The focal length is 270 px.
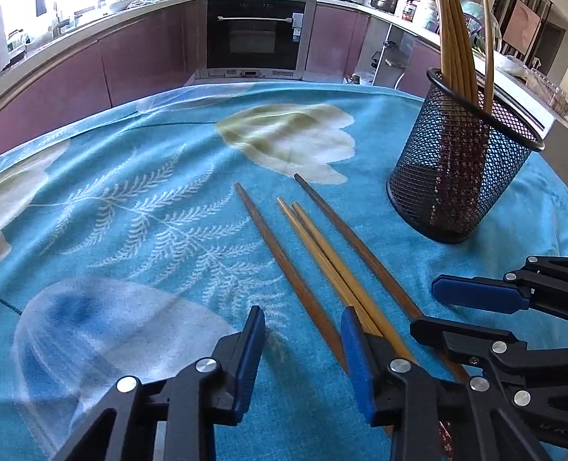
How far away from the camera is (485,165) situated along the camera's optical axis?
11.9 centimetres

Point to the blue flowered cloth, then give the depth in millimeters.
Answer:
[130,209], 161 millimeters

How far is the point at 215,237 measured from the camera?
0.503ft

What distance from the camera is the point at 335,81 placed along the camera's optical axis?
2105 mm

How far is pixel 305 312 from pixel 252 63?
2355 millimetres

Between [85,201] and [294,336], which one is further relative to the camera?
[85,201]

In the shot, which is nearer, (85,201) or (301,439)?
(301,439)

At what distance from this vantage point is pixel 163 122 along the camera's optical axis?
0.221m

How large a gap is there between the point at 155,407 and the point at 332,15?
92.58 inches

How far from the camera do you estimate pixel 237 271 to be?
14.2 centimetres

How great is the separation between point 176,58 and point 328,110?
70.09 inches

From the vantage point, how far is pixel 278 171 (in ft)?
0.637

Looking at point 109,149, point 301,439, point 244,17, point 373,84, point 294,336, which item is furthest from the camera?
point 244,17

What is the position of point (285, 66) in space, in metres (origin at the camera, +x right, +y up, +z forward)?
(-0.007, 1.391, 1.997)

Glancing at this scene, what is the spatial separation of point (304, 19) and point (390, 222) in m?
2.194

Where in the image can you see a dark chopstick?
[284, 265]

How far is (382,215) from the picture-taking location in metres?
0.179

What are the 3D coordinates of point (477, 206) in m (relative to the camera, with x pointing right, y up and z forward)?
(0.125, 0.018, 0.144)

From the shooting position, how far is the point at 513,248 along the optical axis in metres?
0.172
